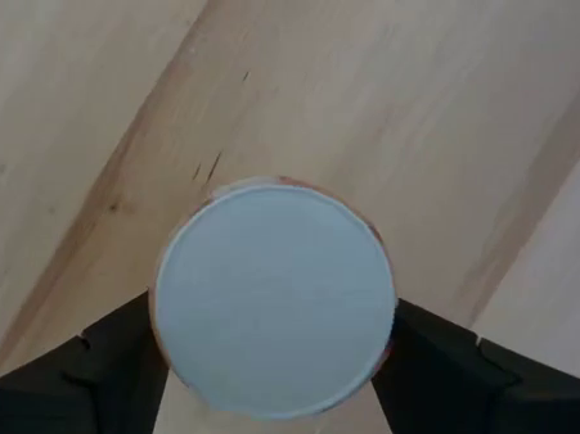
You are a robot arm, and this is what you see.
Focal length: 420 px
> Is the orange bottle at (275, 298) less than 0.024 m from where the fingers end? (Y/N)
N
